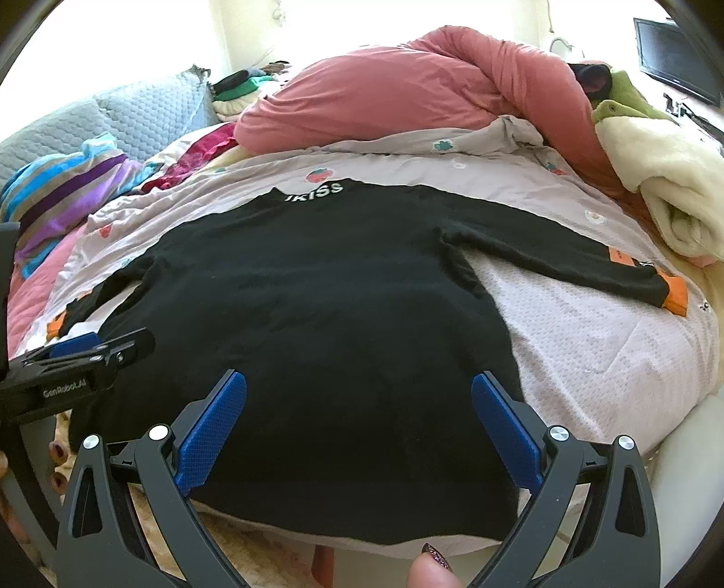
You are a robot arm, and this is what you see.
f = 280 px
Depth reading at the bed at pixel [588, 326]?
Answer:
18.3 centimetres
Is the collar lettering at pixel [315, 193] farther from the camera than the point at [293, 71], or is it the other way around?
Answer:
the point at [293, 71]
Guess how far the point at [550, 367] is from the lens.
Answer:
16.5 centimetres
